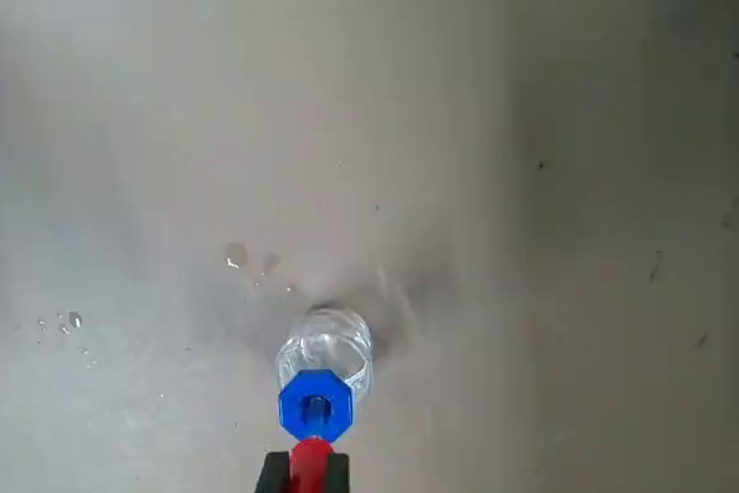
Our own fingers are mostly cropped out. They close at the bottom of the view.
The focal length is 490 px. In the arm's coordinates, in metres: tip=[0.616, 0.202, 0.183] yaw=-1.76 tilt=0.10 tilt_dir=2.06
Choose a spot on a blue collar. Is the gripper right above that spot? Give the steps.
Blue collar: at (315, 406)
Going straight down, the gripper lands at: (313, 460)
Gap right in the image: about -0.007 m
Gap up in the image: about -0.006 m (as if seen from straight overhead; perspective puts the point's pixel above the landing spot)
Image right, in the arm's axes = (cos(yaw), sin(yaw)) = (cos(-1.76), sin(-1.76)) = (-0.188, -0.982)
Image up, in the arm's axes = (-sin(yaw), cos(yaw)) = (0.982, -0.188)
Move = gap right * image right + gap up * image up = -0.007 * (-0.188, -0.982) + (-0.006) * (0.982, -0.188) = (-0.005, 0.008) m
New position = tip + move = (0.616, 0.202) + (-0.005, 0.008) = (0.611, 0.210) m
Length of the move = sqrt((-0.005)^2 + 0.008^2) = 0.009 m
Lined up (within 0.02 m)? 0.009 < 0.02, so yes
